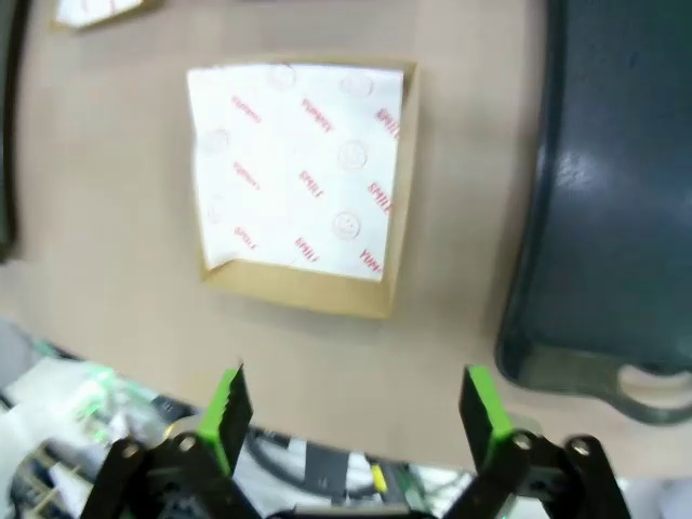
**How do the point at column 212, row 370 and the point at column 385, row 158 compare, which is closer to the camera?**
point at column 385, row 158

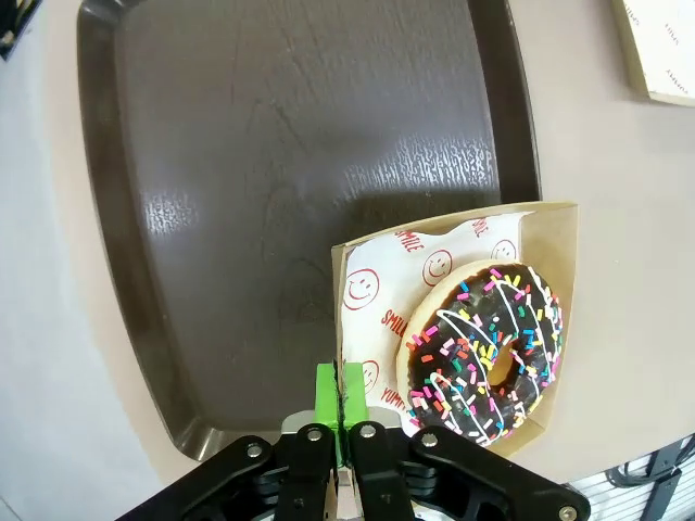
**How do the point at column 626, row 354 and the point at column 488, row 386 compare, which is closer to the camera?**
point at column 488, row 386

